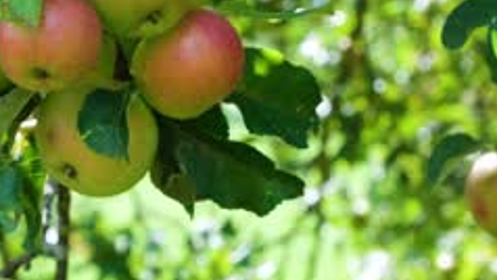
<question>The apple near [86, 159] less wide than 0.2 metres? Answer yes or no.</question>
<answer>yes</answer>
